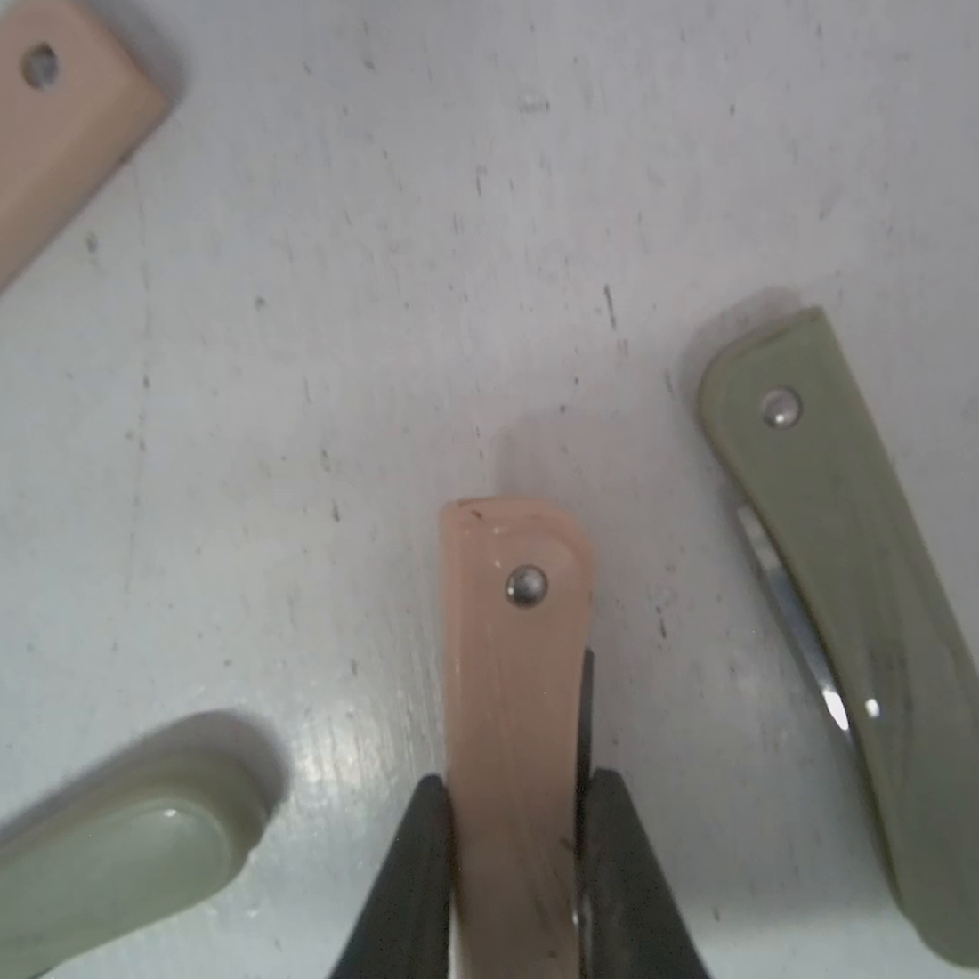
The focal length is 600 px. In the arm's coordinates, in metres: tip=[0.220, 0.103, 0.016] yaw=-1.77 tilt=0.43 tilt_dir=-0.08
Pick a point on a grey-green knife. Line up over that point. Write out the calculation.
Grey-green knife: pixel (875, 652)
Spot straight below the gripper: (495, 804)
Gap right in the picture ≈ 0.054 m
Gap up in the picture ≈ 0.025 m
Picture right, in the arm's axes = (cos(yaw), sin(yaw)) = (cos(-1.77), sin(-1.77)) = (-0.198, -0.980)
Picture up, in the arm's axes = (-sin(yaw), cos(yaw)) = (0.980, -0.198)
Move = gap right × picture right + gap up × picture up = 0.054 × (-0.198, -0.980) + 0.025 × (0.980, -0.198) = (0.014, -0.058) m
New position = tip + move = (0.220, 0.103) + (0.014, -0.058) = (0.234, 0.045) m
Length of the move = √(0.014² + (-0.058)²) = 0.060 m
Already lined up (within 0.02 m)? 0.060 ≥ 0.02, so no
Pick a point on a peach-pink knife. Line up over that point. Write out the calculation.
Peach-pink knife: pixel (521, 652)
Spot straight below the gripper: (495, 804)
Gap right in the picture ≈ 0.004 m
Gap up in the picture ≈ 0.026 m
Picture right, in the arm's axes = (cos(yaw), sin(yaw)) = (cos(-1.77), sin(-1.77)) = (-0.198, -0.980)
Picture up, in the arm's axes = (-sin(yaw), cos(yaw)) = (0.980, -0.198)
Move = gap right × picture right + gap up × picture up = 0.004 × (-0.198, -0.980) + 0.026 × (0.980, -0.198) = (0.025, -0.009) m
New position = tip + move = (0.220, 0.103) + (0.025, -0.009) = (0.245, 0.094) m
Length of the move = √(0.025² + (-0.009)²) = 0.027 m
Already lined up (within 0.02 m)? 0.027 ≥ 0.02, so no
